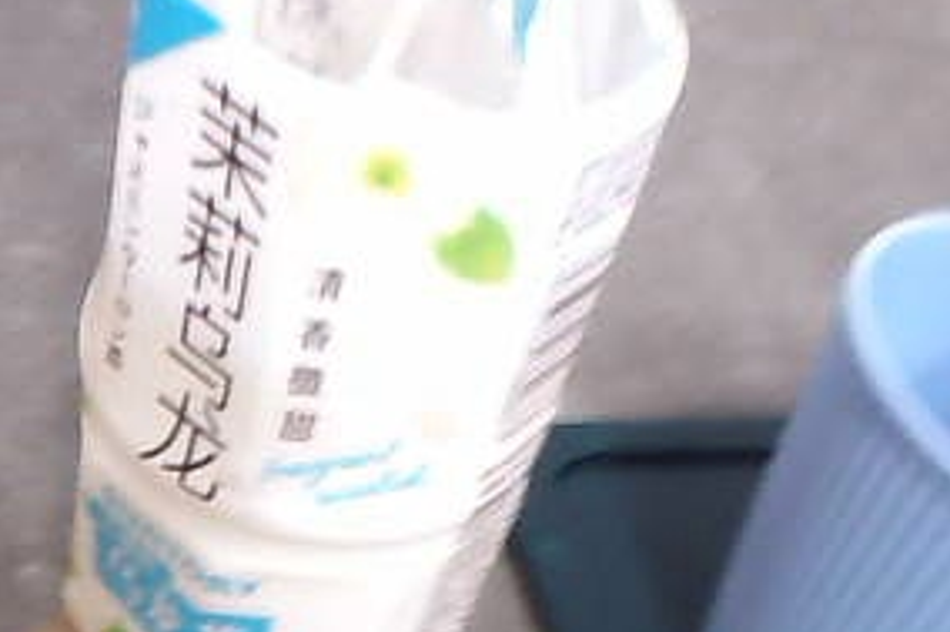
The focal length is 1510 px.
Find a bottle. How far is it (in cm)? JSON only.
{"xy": [406, 48], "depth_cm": 15.2}
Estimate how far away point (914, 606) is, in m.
0.251
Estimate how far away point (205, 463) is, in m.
0.186
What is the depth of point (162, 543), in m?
0.200
